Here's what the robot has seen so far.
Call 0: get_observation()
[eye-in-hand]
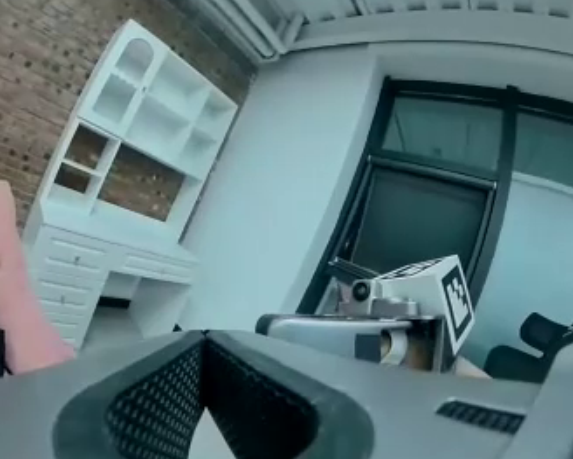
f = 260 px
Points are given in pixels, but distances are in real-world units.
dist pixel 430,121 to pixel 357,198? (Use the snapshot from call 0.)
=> Around 0.87 m, point to point.
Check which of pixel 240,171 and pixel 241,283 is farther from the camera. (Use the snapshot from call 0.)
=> The more distant is pixel 240,171.
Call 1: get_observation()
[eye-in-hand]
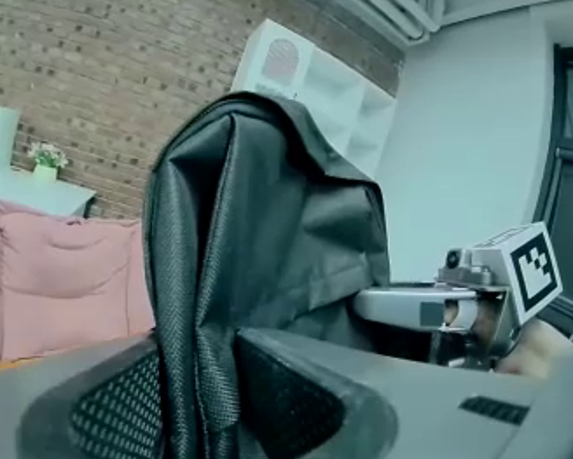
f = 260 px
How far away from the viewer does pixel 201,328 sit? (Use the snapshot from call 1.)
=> It's 0.09 m away.
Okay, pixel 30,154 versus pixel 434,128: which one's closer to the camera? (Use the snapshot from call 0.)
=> pixel 30,154
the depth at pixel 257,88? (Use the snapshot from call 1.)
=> Approximately 1.18 m.
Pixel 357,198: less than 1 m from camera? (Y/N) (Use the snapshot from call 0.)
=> N
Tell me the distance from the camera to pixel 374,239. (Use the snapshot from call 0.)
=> Maybe 1.87 m.
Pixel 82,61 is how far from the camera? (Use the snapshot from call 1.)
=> Around 0.95 m.
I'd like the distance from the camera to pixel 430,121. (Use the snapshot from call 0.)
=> Depth: 1.90 m.
